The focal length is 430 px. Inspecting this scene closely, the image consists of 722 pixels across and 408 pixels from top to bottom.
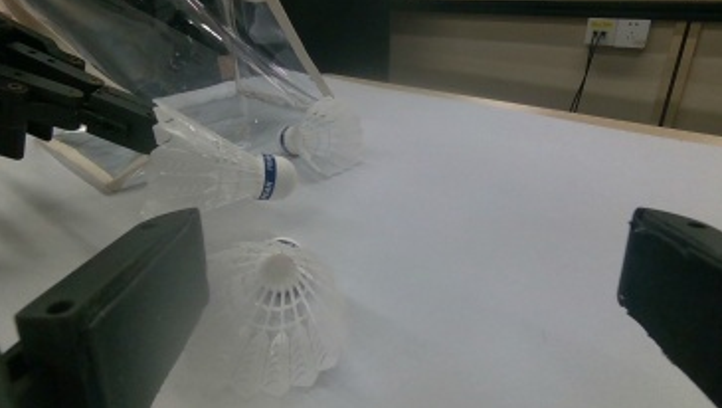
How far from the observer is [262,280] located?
217 mm

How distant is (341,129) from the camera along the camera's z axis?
0.355 metres

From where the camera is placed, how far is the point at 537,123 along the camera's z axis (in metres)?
0.425

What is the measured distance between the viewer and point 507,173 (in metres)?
0.329

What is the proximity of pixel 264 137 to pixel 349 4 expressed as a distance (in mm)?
783

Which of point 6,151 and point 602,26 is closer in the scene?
point 6,151

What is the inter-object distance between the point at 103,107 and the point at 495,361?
22.1 centimetres

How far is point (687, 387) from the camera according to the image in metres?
0.156

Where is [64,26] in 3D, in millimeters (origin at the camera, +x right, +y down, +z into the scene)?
(-189, -113, 275)

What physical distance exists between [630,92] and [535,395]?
1.461 metres

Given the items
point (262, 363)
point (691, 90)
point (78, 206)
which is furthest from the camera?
point (691, 90)

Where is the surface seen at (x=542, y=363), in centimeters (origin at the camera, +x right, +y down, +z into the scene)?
(7.3, 6.4, 17.0)

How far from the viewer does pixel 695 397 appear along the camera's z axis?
15.2 centimetres

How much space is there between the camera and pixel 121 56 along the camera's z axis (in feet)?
1.004

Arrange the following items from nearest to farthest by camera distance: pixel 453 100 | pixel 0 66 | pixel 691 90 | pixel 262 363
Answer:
pixel 262 363, pixel 0 66, pixel 453 100, pixel 691 90

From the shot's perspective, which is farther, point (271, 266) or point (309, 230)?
point (309, 230)

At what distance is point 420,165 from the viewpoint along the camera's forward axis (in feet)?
1.149

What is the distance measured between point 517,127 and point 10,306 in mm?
405

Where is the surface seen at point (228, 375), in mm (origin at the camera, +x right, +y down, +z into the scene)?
(-53, 69, 175)

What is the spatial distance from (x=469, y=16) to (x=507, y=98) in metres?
0.324

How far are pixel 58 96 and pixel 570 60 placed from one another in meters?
1.489

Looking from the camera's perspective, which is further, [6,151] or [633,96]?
[633,96]

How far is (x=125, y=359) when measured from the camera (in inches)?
2.55
